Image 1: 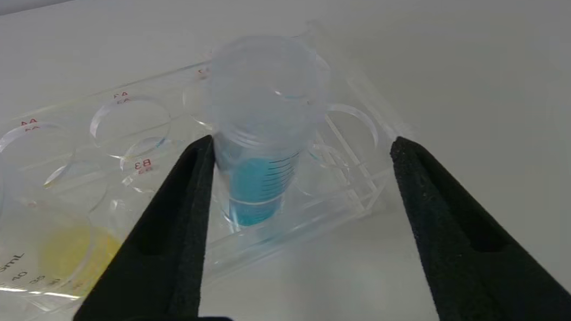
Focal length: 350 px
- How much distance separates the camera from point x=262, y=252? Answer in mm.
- That's 191 mm.
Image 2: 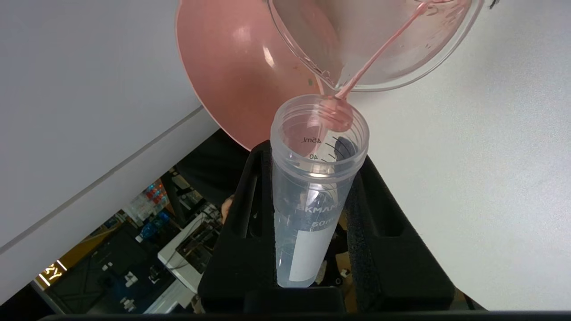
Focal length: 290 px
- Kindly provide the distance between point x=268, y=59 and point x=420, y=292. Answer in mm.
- I get 254 mm.
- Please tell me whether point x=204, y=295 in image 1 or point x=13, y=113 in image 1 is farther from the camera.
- point x=13, y=113 in image 1
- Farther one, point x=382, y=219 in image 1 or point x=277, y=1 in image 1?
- Point x=277, y=1 in image 1 is farther.
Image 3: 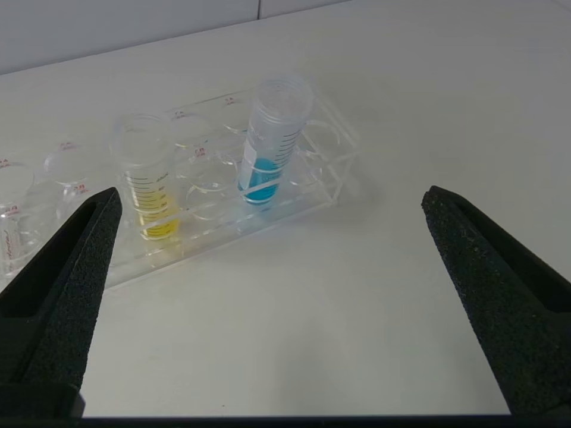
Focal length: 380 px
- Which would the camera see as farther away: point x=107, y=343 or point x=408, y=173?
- I'd go with point x=408, y=173.
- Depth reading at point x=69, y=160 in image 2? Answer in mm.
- Depth: 302 mm.
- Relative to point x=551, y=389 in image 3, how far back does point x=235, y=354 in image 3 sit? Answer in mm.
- My estimate is 172 mm.
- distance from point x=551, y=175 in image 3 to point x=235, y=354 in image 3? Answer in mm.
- Just about 336 mm.
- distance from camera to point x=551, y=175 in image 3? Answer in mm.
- About 384 mm.
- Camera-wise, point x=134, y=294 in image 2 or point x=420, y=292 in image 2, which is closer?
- That would be point x=420, y=292 in image 2.
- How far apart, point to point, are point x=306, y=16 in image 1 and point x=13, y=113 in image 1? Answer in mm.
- My estimate is 229 mm.
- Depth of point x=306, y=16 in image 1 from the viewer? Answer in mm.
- That's 296 mm.
